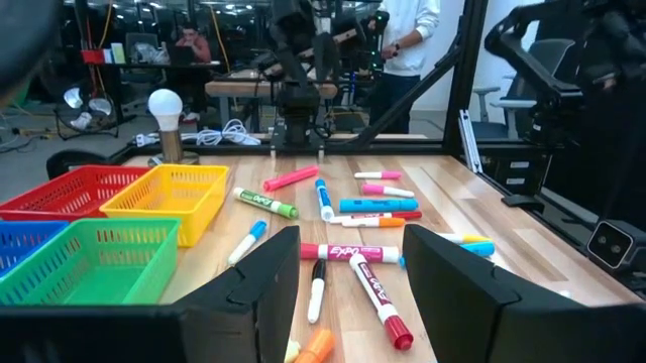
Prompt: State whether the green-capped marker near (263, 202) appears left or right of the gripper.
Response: Left.

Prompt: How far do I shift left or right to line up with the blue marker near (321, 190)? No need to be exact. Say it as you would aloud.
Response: Left eighteen millimetres.

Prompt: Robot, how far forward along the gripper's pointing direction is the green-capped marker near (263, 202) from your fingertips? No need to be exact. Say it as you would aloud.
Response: Three hundred sixty-one millimetres.

